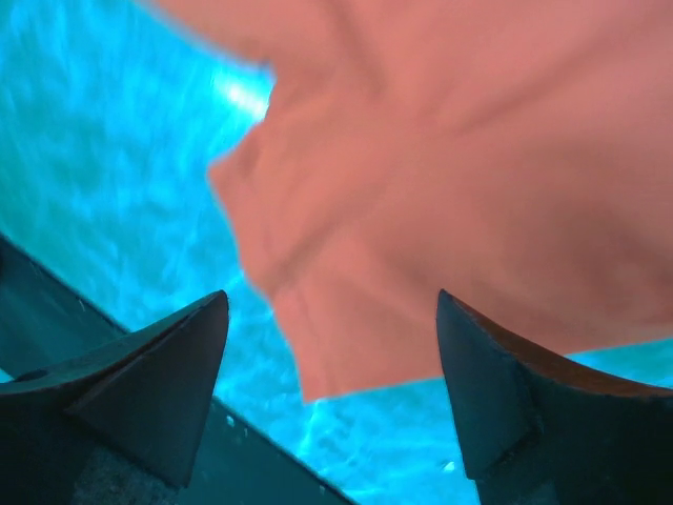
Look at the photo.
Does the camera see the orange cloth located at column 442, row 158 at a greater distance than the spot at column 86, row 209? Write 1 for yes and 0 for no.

0

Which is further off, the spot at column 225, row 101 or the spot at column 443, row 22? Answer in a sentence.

For the spot at column 225, row 101 versus the spot at column 443, row 22, the deeper object is the spot at column 225, row 101.

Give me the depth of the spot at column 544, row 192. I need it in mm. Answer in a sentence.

The photo places the spot at column 544, row 192 at a depth of 181 mm.

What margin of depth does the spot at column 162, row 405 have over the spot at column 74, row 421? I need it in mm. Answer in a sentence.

The front-to-back separation from the spot at column 74, row 421 back to the spot at column 162, row 405 is 31 mm.

